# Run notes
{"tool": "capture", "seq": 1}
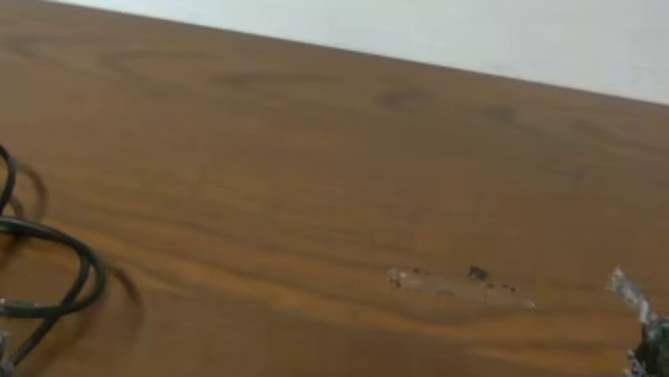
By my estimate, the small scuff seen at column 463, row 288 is 36.0 cm from the camera.
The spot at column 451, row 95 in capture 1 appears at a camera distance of 55.9 cm.
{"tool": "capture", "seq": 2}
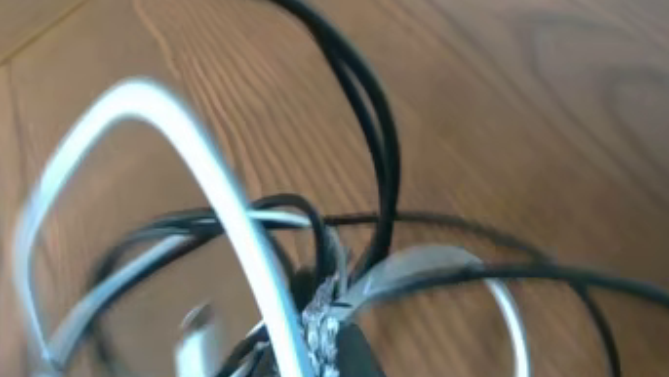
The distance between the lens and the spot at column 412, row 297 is 40.2 cm.
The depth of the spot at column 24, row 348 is 51.1 cm.
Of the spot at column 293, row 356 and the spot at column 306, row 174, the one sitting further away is the spot at column 306, row 174.
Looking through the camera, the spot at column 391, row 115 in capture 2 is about 49.3 cm away.
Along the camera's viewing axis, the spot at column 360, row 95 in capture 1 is 53.6 cm out.
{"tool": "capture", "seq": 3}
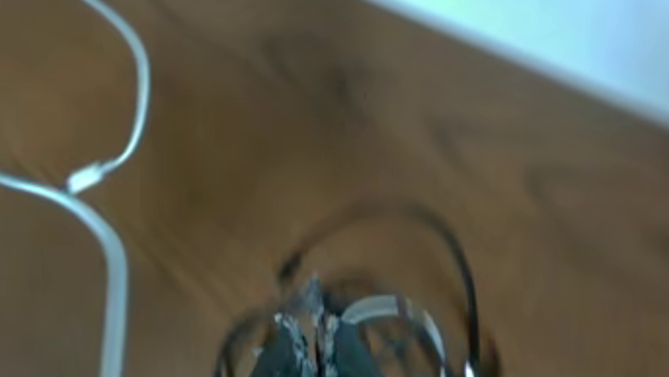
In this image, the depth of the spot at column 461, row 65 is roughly 59.9 cm.
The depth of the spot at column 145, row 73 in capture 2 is 66.9 cm.
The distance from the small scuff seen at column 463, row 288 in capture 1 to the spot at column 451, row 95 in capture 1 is 24.4 cm.
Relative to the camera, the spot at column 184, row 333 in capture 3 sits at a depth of 52.3 cm.
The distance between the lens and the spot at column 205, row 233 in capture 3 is 56.0 cm.
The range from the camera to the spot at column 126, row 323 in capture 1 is 30.5 cm.
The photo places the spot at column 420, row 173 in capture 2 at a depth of 45.1 cm.
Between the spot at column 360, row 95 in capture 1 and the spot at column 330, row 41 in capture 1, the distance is 9.9 cm.
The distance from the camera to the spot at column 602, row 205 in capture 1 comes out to 44.6 cm.
